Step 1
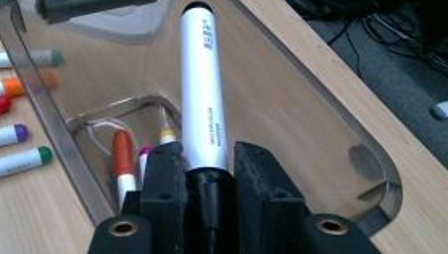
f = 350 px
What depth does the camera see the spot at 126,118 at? 332 millimeters
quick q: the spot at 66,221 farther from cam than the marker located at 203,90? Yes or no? yes
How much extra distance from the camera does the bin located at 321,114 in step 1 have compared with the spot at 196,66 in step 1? 76 millimeters
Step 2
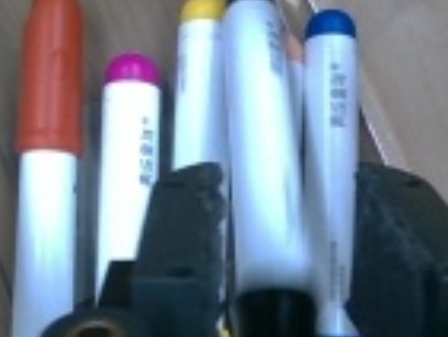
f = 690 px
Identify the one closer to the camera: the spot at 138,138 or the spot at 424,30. the spot at 138,138
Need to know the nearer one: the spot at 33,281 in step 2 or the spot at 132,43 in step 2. the spot at 33,281 in step 2
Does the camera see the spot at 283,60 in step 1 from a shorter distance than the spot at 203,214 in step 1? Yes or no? no
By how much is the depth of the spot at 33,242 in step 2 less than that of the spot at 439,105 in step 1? 1447 millimeters
